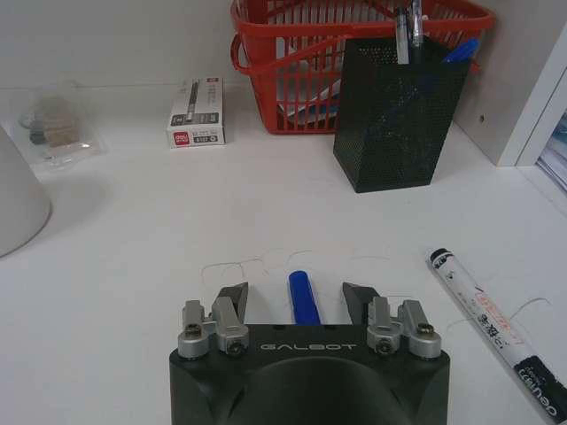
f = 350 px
Question: closer to camera: point (x=554, y=167) or point (x=547, y=34)?
Answer: It's point (x=547, y=34).

Question: closer to camera: point (x=510, y=361) or point (x=21, y=80)?
Answer: It's point (x=510, y=361).

Question: closer to camera: point (x=409, y=115) or point (x=292, y=179)?
Answer: It's point (x=409, y=115).

